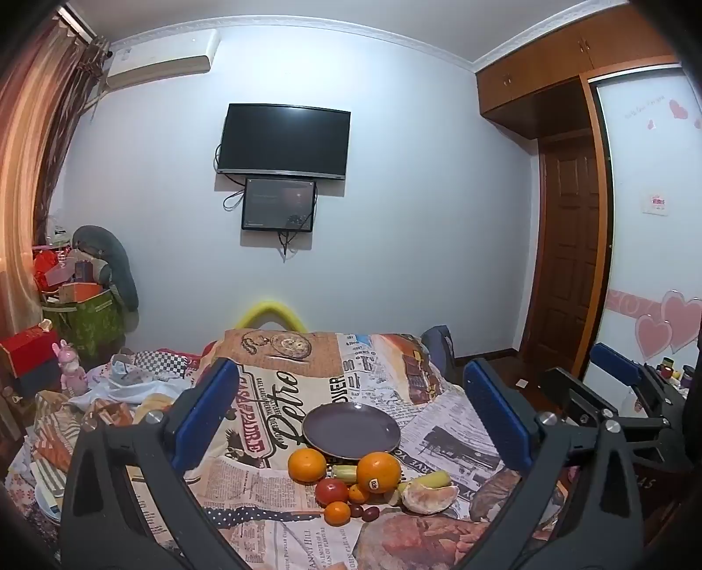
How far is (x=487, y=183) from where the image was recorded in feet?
5.844

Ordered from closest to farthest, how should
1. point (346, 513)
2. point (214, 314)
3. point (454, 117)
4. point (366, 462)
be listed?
point (346, 513), point (366, 462), point (214, 314), point (454, 117)

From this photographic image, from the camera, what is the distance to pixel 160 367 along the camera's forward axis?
782 millimetres

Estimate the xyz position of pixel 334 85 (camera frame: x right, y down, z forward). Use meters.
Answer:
(-0.111, -1.248, 1.374)

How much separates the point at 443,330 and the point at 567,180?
1.615 metres

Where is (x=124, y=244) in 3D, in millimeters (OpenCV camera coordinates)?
(-1401, -235, 1205)

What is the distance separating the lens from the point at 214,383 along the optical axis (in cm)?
9.1

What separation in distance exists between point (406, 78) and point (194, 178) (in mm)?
1554

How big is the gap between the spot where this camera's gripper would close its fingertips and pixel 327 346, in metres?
0.747

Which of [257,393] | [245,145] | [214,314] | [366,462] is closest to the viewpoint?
[366,462]

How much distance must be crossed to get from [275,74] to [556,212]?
2.318 metres

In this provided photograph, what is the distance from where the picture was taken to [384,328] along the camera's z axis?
1.759 meters

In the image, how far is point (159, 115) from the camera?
1.116 metres

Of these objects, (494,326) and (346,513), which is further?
(494,326)

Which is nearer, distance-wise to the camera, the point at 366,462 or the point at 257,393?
the point at 366,462

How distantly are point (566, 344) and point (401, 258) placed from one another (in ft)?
4.953

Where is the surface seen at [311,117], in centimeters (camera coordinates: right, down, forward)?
(-23.4, -94.6, 132.7)

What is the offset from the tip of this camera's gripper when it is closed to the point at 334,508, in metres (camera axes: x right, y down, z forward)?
(-0.024, 0.271, 0.138)

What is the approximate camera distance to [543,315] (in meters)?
1.844

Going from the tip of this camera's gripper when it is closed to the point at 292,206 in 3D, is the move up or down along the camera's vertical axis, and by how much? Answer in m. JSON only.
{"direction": "up", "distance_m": 0.448}

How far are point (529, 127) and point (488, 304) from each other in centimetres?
156.0

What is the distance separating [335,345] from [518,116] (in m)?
2.079

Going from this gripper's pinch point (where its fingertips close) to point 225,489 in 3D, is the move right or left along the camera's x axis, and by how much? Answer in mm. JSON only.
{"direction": "left", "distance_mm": 189}

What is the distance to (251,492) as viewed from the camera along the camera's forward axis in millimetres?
290

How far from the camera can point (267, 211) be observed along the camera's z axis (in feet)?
4.480

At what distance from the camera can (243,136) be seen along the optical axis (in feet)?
4.103
